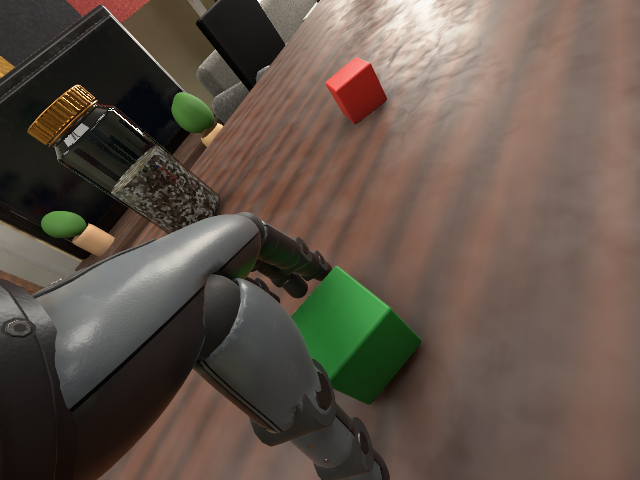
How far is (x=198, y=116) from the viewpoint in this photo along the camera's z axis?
1535mm

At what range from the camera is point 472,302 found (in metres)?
0.175

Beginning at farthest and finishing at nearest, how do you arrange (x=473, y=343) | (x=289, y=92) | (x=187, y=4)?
(x=187, y=4)
(x=289, y=92)
(x=473, y=343)

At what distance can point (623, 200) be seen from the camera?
161 millimetres

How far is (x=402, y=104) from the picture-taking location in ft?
1.122

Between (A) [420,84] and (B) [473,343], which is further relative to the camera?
(A) [420,84]

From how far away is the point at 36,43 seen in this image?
182.5 centimetres

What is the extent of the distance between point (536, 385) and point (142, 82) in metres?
2.497

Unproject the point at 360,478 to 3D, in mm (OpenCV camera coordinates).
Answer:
(16, 92, 113)

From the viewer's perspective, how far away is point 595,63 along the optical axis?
0.732 feet

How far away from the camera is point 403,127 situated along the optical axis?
31.5 centimetres

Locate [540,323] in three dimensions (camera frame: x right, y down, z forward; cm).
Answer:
(11.3, 4.3, 15.0)

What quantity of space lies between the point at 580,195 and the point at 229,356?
21.1 centimetres

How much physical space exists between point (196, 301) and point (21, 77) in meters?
2.373

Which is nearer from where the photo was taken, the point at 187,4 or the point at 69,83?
the point at 69,83

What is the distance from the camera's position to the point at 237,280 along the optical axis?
0.303 feet

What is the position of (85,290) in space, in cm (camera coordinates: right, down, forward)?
(-4.9, 1.1, 6.1)

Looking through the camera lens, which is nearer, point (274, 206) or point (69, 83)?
point (274, 206)

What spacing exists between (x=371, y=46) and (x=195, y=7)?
3186mm

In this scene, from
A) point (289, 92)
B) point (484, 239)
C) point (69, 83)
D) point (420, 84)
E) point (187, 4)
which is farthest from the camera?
point (187, 4)

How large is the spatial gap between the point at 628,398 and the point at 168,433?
0.305 meters

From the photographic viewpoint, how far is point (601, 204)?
166 millimetres

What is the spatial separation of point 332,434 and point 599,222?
17.8 centimetres
